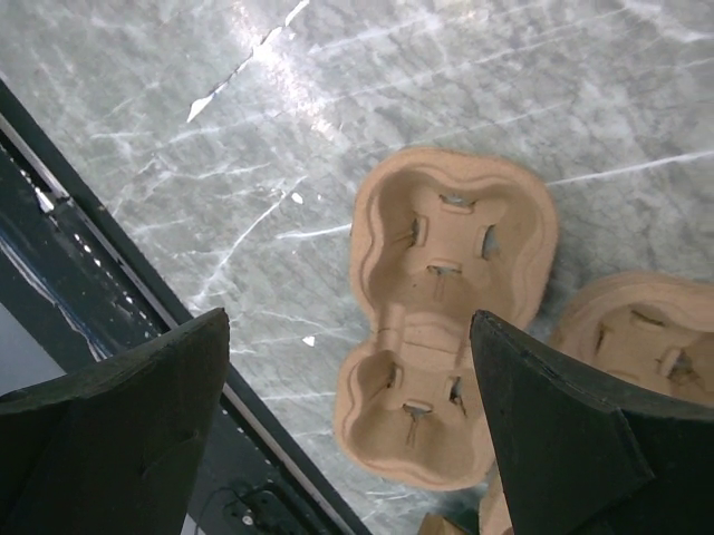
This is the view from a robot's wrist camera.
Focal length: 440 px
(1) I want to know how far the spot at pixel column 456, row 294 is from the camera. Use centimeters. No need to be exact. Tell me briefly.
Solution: The depth of the spot at pixel column 456, row 294 is 26cm.
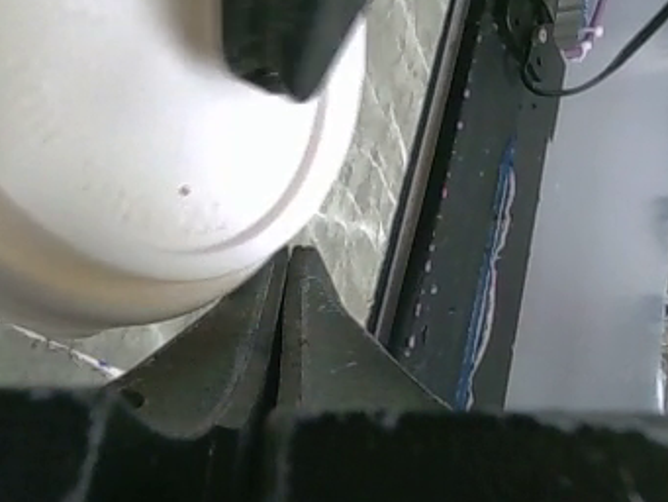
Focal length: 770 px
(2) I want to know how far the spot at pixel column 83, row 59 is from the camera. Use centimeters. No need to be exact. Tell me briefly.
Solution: The depth of the spot at pixel column 83, row 59 is 8cm.
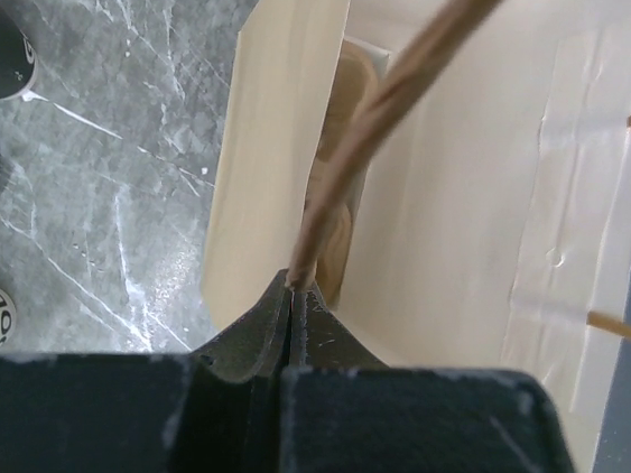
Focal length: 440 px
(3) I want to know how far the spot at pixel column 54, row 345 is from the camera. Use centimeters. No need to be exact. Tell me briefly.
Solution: The depth of the spot at pixel column 54, row 345 is 38cm.
